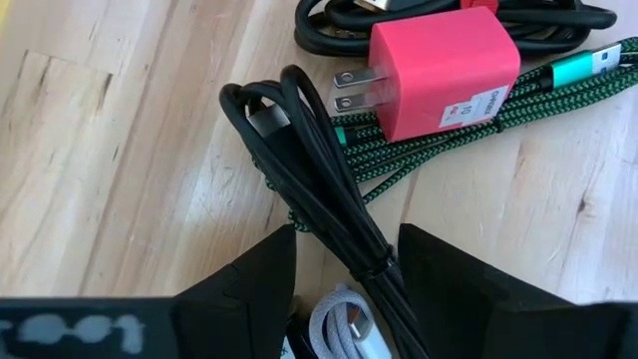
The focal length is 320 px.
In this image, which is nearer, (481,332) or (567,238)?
(481,332)

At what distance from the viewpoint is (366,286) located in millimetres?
123

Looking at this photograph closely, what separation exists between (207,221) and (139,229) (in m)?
0.029

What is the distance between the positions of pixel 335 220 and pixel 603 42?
0.148 meters

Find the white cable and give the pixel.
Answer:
(334, 324)

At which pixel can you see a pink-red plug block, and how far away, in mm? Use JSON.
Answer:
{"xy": [444, 70], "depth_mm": 96}

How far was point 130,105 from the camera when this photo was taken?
0.450ft

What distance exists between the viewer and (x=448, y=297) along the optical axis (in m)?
0.073

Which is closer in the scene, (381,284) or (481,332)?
(481,332)

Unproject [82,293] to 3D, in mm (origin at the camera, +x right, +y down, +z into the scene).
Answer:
(-99, 46, 132)

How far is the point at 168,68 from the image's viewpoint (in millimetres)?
139

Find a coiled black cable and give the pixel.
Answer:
[300,150]

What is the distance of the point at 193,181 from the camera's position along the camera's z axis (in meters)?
0.136

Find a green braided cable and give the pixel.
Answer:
(473, 133)

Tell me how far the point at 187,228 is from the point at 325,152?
6.8cm

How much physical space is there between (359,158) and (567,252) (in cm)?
10.0

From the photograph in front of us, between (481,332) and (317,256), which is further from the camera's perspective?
(317,256)

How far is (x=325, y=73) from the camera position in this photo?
0.462 ft

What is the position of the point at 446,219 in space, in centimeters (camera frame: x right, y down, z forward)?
(5.4, 1.6, 13.8)

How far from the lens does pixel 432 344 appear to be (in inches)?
3.22

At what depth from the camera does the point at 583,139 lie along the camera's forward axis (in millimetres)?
142
